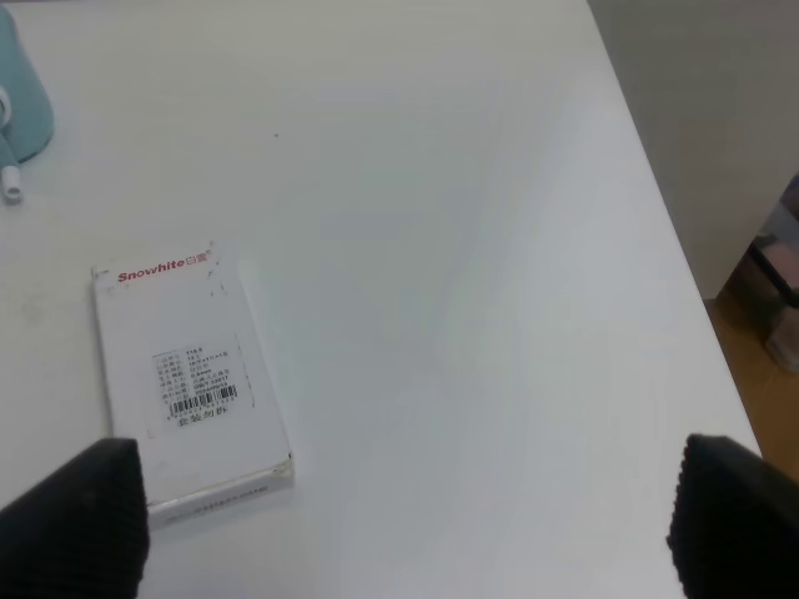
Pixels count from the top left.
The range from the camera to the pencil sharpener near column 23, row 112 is 466 millimeters.
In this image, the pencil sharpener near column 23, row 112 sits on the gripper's left.
